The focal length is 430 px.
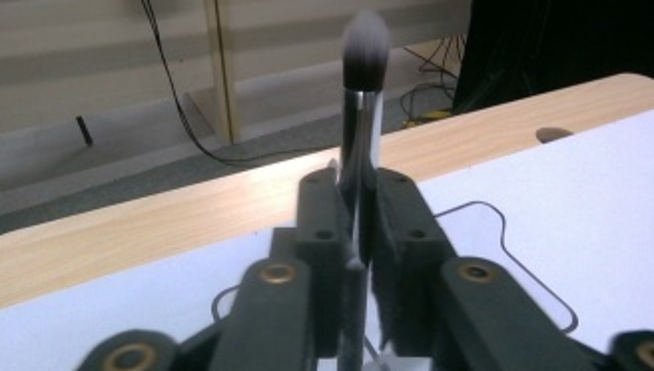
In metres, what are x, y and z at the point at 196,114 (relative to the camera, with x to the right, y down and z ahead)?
(-0.533, -0.289, 1.741)

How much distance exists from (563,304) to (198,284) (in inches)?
9.21

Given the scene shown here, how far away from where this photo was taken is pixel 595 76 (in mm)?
1262

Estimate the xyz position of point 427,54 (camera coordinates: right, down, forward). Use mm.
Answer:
(490, -639, 2119)

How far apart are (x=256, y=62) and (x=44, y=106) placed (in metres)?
0.658

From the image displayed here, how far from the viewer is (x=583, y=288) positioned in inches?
11.50

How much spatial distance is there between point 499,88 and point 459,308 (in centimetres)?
162.3

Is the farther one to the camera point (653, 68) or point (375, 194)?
point (653, 68)

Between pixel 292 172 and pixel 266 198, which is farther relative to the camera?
pixel 292 172

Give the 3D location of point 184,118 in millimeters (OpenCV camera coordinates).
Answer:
(-531, -249, 1587)

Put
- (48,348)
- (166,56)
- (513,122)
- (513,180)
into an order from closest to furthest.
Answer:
(48,348)
(513,180)
(513,122)
(166,56)

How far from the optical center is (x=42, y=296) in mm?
266

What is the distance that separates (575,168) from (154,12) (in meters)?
1.173

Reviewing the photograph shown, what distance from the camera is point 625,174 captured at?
1.296 ft

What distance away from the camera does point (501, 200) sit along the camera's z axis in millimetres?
358

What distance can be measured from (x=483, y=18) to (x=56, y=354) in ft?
4.635

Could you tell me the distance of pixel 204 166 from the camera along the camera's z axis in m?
1.521

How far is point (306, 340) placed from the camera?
0.057 metres

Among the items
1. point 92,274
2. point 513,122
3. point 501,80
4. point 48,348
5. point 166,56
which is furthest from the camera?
point 501,80

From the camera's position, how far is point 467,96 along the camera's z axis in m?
1.553

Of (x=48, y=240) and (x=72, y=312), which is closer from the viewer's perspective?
(x=72, y=312)

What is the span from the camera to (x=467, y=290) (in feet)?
0.218

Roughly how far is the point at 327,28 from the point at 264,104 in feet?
1.455
